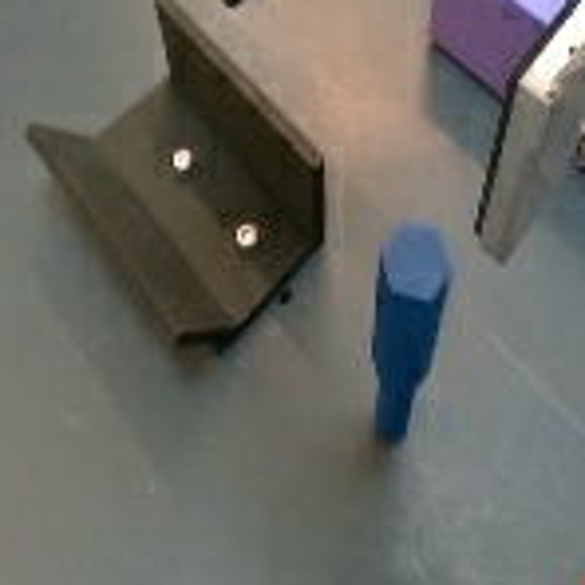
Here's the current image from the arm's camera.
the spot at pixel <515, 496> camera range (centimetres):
25.9
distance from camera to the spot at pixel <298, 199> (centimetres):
29.4
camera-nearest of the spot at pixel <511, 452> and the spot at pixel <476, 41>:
spot at pixel <511, 452>
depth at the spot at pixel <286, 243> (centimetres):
30.4
